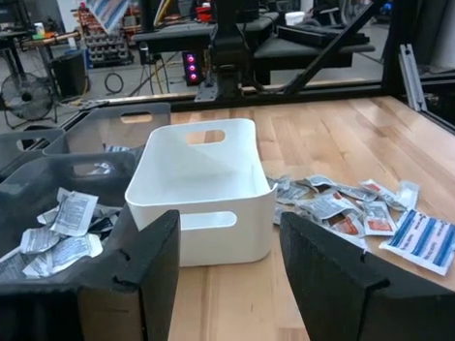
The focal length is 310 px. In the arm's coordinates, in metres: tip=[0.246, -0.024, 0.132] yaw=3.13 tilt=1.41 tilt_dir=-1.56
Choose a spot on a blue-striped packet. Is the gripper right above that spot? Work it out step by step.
Blue-striped packet: at (426, 238)
Spot straight below the gripper: below the image
Gap right in the image ~ 0.189 m
Gap up in the image ~ 0.147 m
Image right, in the arm's axes = (cos(yaw), sin(yaw)) = (cos(3.13), sin(3.13)) = (-1.000, 0.012)
Image up, in the arm's axes = (-sin(yaw), cos(yaw)) = (-0.012, -1.000)
Move = gap right * image right + gap up * image up = 0.189 * (-1.000, 0.012) + 0.147 * (-0.012, -1.000) = (-0.191, -0.145) m
New position = tip + move = (0.246, -0.024) + (-0.191, -0.145) = (0.055, -0.169) m
Distance to move = sqrt((-0.191)**2 + (-0.145)**2) = 0.240 m
Lined up (within 0.02 m)? 0.240 >= 0.02, so no
